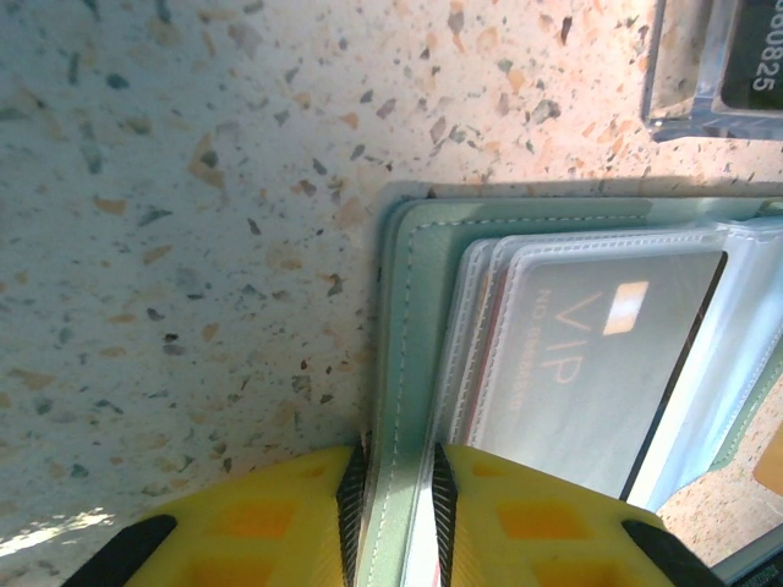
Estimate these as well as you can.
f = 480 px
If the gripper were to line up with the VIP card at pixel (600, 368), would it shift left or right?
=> right
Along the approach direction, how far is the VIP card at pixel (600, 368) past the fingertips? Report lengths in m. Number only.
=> 0.021
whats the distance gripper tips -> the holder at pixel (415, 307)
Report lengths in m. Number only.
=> 0.035
